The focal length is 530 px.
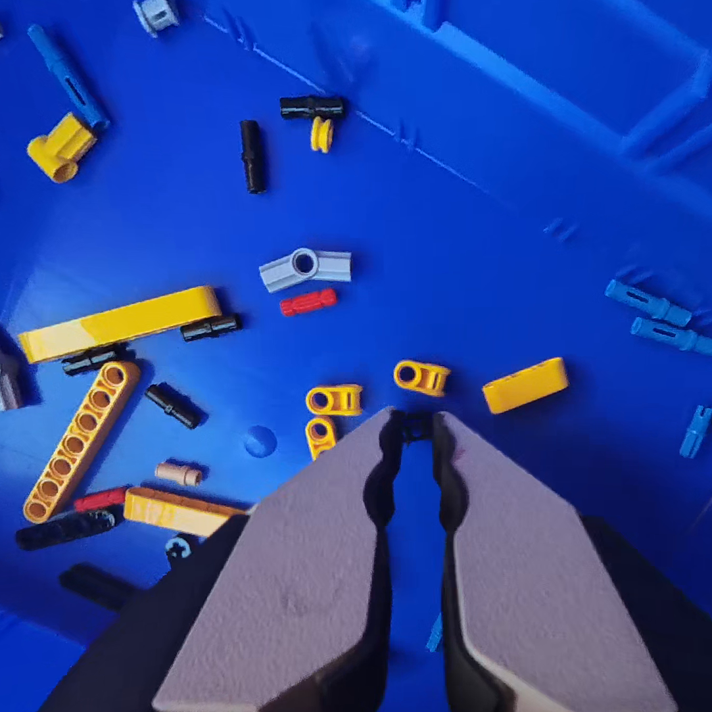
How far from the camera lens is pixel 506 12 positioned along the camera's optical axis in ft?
0.290

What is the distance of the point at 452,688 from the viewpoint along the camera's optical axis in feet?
0.219

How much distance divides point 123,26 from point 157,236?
1.88 inches

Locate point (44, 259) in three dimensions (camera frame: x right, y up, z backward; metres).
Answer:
(-0.082, 0.022, -0.163)

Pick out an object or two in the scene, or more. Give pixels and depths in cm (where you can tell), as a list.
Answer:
- short yellow beam (525, 384): 14.3 cm
- blue bin (607, 73): 8.6 cm
- small black pin (414, 425)

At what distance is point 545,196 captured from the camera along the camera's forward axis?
0.130 metres

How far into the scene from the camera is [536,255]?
14.7 cm

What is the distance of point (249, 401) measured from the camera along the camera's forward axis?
0.159m

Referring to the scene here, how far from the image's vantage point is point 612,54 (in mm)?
82

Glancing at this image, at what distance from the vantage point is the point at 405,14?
103 mm

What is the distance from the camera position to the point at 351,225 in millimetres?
153

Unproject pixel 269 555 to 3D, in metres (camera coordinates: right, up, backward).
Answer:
(-0.014, -0.033, -0.083)
